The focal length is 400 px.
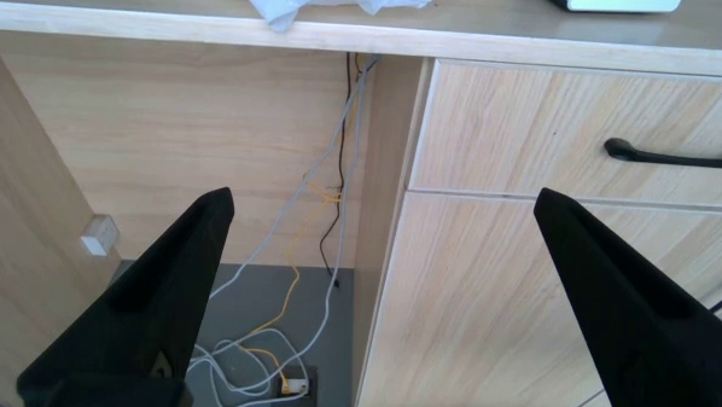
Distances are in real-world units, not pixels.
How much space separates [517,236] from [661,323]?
0.337 metres

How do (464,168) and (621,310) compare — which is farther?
(464,168)

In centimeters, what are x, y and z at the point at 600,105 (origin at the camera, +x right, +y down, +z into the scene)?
(17.7, -7.2, 29.3)

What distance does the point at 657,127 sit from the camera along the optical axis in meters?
0.305

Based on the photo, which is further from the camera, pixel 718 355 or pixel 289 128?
pixel 289 128

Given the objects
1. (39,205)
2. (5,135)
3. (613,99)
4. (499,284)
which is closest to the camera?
(613,99)

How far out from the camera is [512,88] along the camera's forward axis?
283 millimetres

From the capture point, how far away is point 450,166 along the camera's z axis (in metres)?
0.333

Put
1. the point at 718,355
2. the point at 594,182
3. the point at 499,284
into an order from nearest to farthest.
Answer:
the point at 718,355
the point at 594,182
the point at 499,284

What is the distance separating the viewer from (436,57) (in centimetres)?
26.5

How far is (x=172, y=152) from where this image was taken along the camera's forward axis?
925mm

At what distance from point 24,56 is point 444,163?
2.876 ft

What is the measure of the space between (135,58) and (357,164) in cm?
49.6

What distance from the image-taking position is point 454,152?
32.3cm

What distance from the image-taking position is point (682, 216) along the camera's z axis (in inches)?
14.85

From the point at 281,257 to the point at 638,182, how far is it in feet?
3.262

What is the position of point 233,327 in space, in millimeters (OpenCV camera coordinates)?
(-348, 343, 1082)

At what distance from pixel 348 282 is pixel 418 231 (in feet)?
2.741

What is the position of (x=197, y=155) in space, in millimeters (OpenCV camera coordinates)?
(-380, -112, 930)

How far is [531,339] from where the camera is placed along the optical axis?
56.0 cm

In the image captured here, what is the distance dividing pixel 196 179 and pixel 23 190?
0.340 m

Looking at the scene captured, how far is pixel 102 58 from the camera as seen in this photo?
771 mm

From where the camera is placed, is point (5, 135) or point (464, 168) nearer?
point (464, 168)
